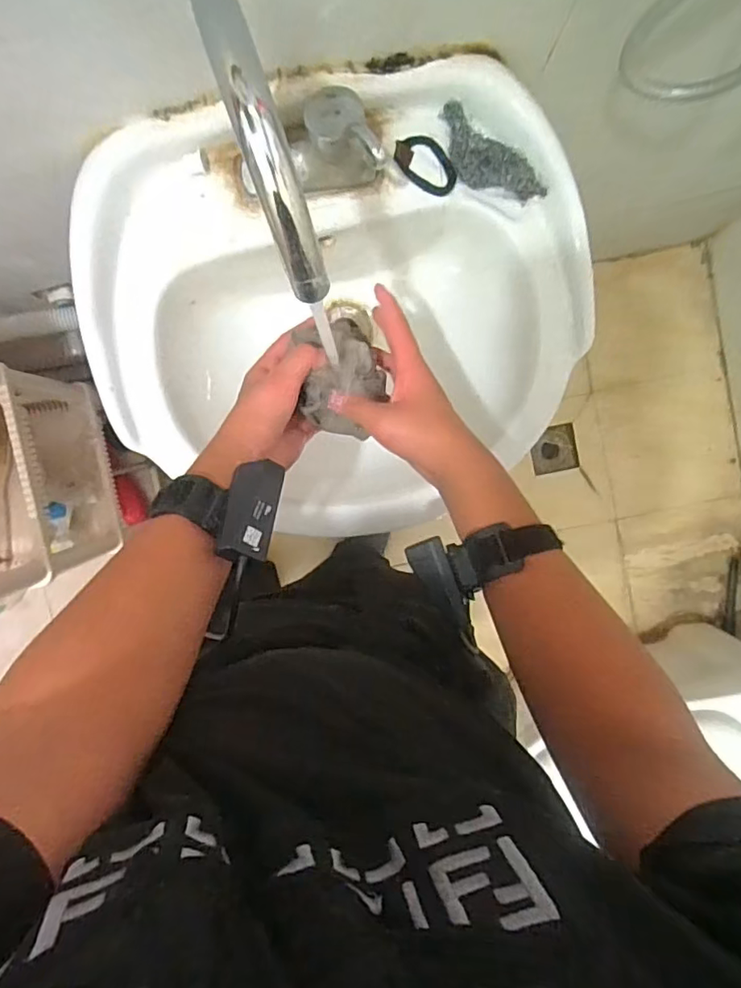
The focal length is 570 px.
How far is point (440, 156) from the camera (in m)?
0.52
